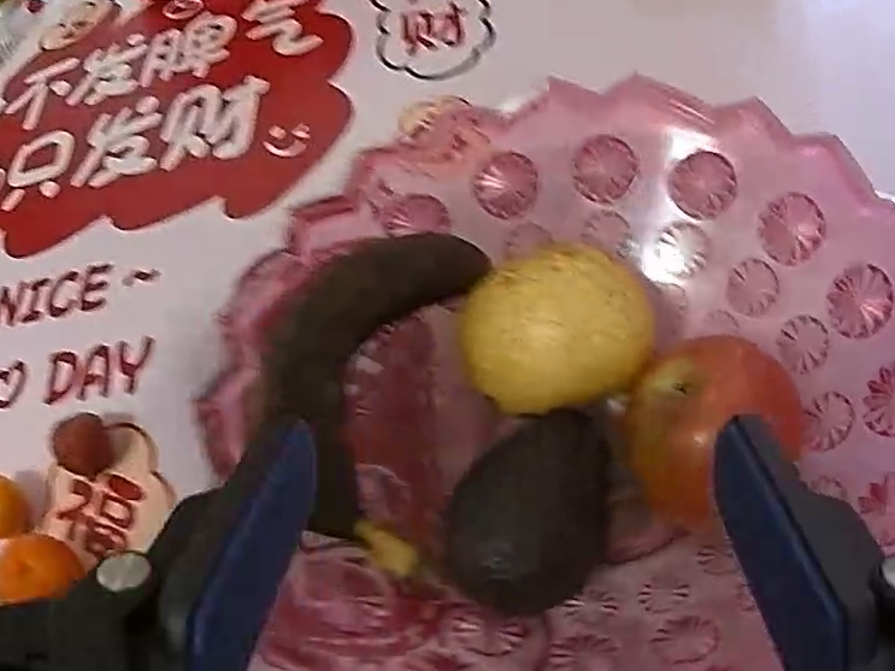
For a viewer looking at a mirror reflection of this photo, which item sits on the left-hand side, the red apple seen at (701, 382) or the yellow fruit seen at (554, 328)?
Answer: the red apple
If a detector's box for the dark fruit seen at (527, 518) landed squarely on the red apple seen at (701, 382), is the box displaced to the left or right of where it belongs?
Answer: right
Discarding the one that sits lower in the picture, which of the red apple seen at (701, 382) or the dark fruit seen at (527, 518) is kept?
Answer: the red apple
